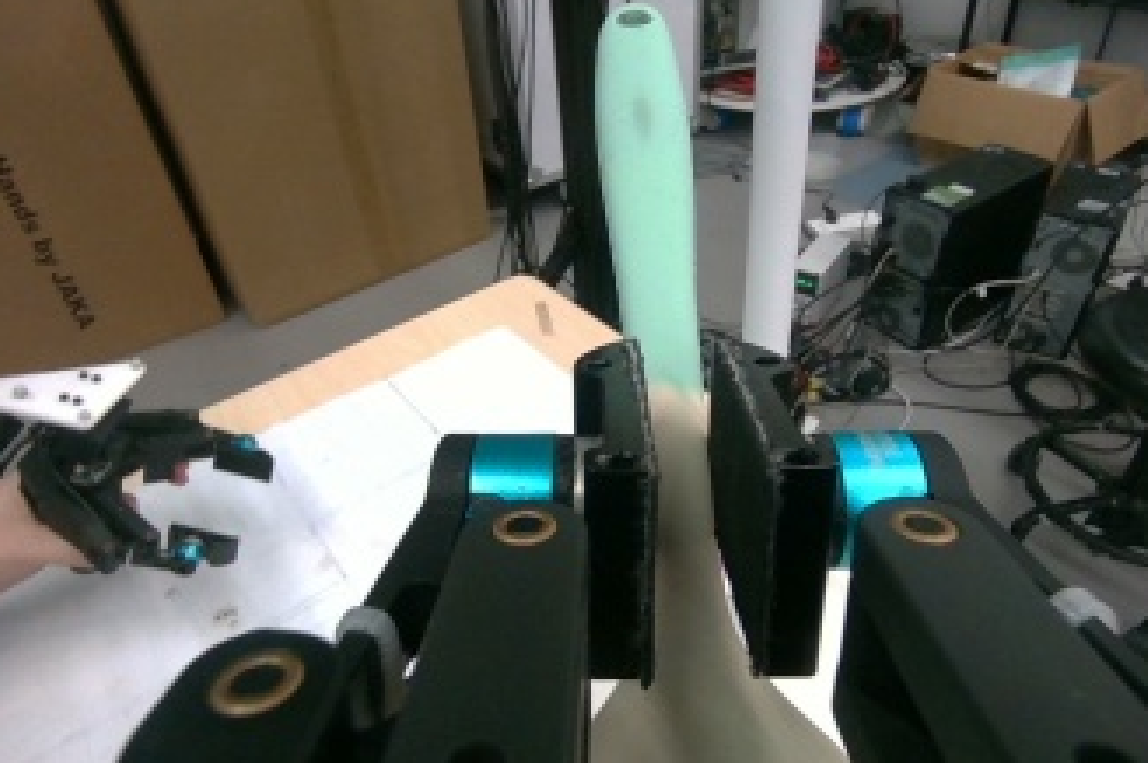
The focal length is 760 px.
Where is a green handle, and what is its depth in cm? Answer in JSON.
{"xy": [638, 187], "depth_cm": 14.5}
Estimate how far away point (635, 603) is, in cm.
7.7
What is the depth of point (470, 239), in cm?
231.4
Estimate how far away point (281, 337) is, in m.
1.974
